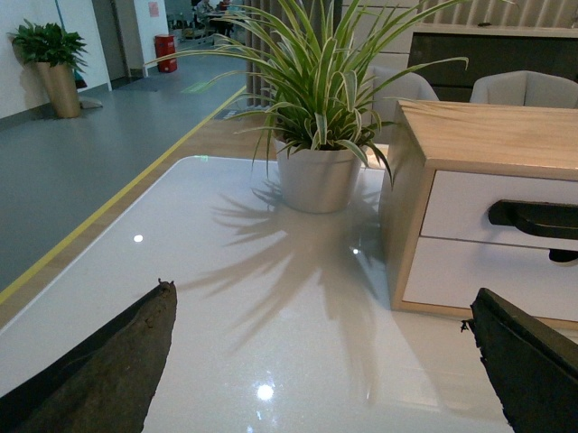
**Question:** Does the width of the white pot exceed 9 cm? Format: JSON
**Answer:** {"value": true}

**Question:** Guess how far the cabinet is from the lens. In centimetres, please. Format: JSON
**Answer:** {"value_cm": 41.9}

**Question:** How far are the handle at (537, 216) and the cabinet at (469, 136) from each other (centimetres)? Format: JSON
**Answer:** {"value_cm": 12.4}

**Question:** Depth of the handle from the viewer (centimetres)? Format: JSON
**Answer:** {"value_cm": 34.6}

